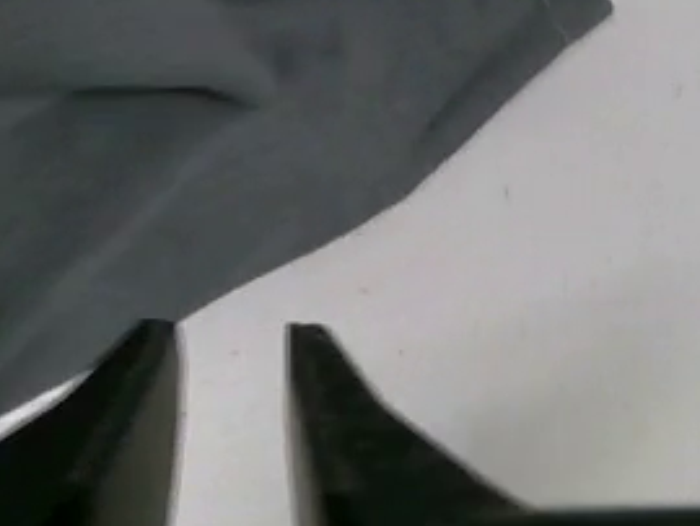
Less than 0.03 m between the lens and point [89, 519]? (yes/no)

no

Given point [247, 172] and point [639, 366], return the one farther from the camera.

point [639, 366]

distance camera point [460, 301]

0.323 m

